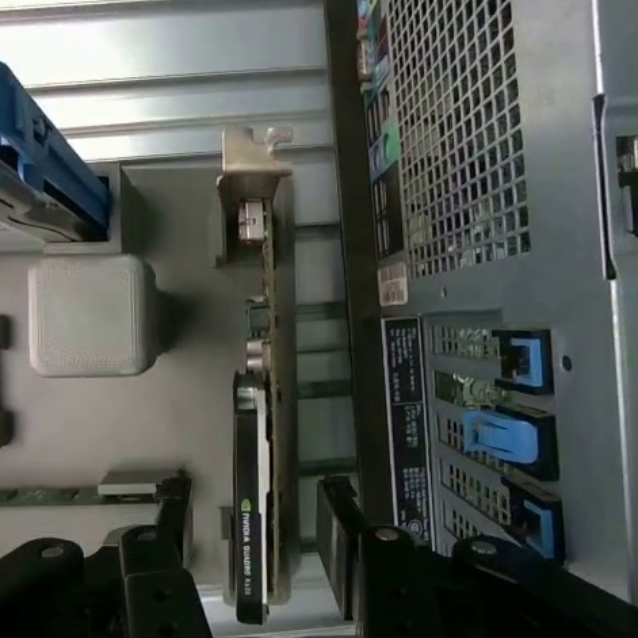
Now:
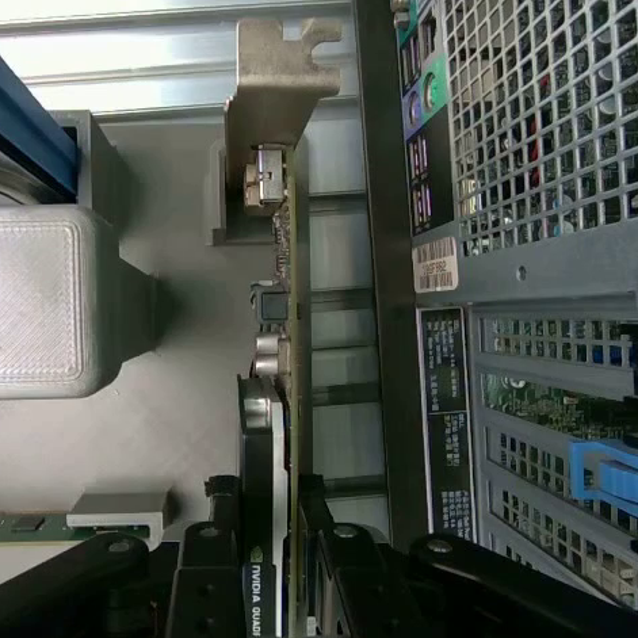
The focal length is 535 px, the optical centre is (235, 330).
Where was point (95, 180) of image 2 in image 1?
[123, 218]
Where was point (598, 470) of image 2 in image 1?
[480, 430]
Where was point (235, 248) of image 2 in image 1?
[233, 269]
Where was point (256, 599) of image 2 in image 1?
[246, 539]
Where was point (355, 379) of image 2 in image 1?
[335, 377]
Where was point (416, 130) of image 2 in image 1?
[378, 176]
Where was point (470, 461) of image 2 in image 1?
[426, 442]
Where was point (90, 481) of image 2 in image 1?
[114, 459]
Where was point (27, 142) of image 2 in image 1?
[79, 196]
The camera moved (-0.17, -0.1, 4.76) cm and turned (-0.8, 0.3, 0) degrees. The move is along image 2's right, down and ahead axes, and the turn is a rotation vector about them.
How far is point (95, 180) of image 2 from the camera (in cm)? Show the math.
In image 1: (123, 218)
Lens distortion: small
With the camera's turn undone = (123, 218) rotated by (0.8, -0.3, 0) degrees = (120, 210)
Parallax in y = 210 - 180 = 30 px
Pixels from centre = 210 - 330 = -120 px
Depth = (focal length * move down - pixels from centre * move ahead) / parallax = (535 * (-0.1) - (-120) * 4.76) / 30 = (-53.5 - (-571.2)) / 30 = 517.7 / 30 = 17.3 cm
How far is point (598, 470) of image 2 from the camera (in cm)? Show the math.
In image 1: (480, 430)
Lens distortion: small
With the camera's turn undone = (480, 430) rotated by (0.8, -0.3, 0) degrees = (476, 422)
Parallax in x = 476 - 598 = -122 px
Pixels from centre = 476 - 235 = 241 px
Depth = (focal length * move right - pixels from centre * move ahead) / parallax = (535 * (-0.17) - 241 * 4.76) / (-122) = (-90.95 - 1147.16) / (-122) = -1238.11 / (-122) = 10.1 cm
